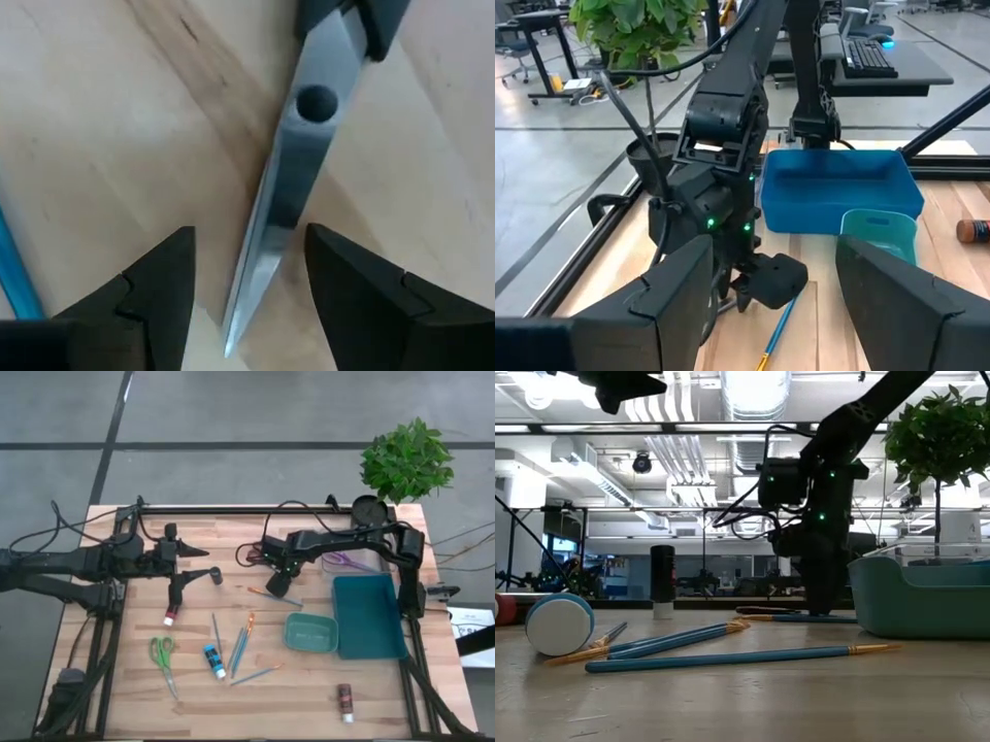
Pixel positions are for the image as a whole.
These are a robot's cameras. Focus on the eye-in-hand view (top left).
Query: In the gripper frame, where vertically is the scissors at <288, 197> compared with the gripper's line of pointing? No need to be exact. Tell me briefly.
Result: 15 millimeters up in the wrist view.
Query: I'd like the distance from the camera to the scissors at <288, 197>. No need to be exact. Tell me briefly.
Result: The depth is 104 millimeters.
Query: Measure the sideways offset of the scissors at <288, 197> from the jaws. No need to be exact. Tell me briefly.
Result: About 7 millimeters right.
